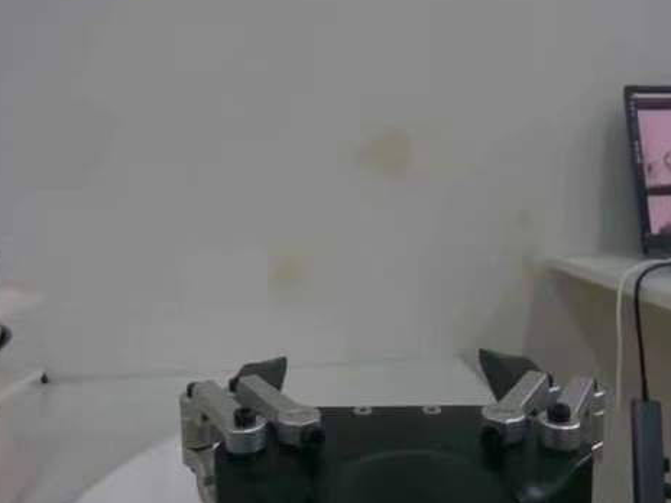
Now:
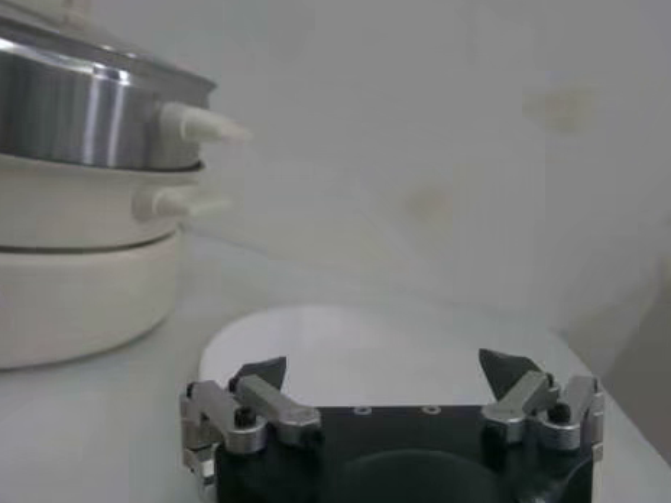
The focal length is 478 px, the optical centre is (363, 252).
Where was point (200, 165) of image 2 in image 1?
[3, 339]
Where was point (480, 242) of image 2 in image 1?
[356, 295]
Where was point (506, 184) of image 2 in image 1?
[361, 234]
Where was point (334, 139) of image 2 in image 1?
[181, 245]
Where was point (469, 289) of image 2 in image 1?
[362, 344]
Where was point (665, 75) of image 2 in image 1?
[465, 95]
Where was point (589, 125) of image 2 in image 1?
[415, 158]
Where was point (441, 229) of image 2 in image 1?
[315, 296]
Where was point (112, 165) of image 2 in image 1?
out of view
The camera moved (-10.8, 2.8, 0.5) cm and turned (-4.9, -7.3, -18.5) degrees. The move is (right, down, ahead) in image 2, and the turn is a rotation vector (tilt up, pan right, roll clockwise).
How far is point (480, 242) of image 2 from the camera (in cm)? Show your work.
In image 1: (356, 295)
Lens distortion: small
Without the rotation = (356, 295) rotated by (4.9, 7.3, 18.5) degrees = (409, 260)
Shift in x = 409 - 480 = -71 px
Pixels from centre = 409 - 363 = 46 px
Depth = (focal length * move right - pixels from centre * move ahead) / shift = (478 * (-10.8) - 46 * 0.5) / (-71) = (-5162.4 - 23) / (-71) = -5185.4 / (-71) = 73.0 cm
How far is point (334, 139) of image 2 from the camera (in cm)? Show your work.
In image 1: (181, 245)
Lens distortion: small
Without the rotation = (181, 245) rotated by (4.9, 7.3, 18.5) degrees = (263, 159)
Shift in x = 263 - 334 = -71 px
Pixels from centre = 263 - 363 = -100 px
Depth = (focal length * move right - pixels from centre * move ahead) / shift = (478 * (-10.8) - (-100) * 0.5) / (-71) = (-5162.4 - (-50)) / (-71) = -5112.4 / (-71) = 72.0 cm
